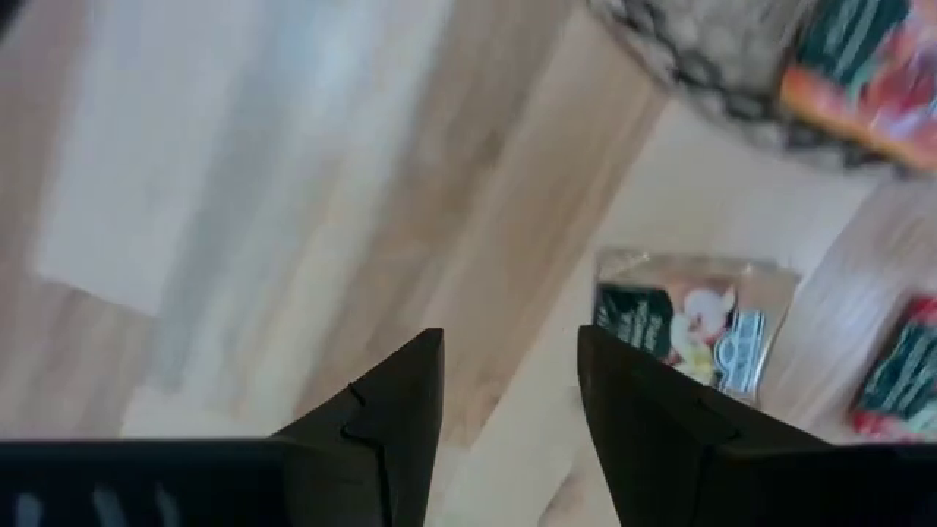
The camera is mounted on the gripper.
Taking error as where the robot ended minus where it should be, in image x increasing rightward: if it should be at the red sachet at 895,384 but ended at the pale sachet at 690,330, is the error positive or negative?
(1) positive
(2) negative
(2) negative
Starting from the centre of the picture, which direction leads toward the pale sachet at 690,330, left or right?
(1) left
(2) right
(2) right
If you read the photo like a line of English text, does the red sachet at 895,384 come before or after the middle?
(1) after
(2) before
(1) after
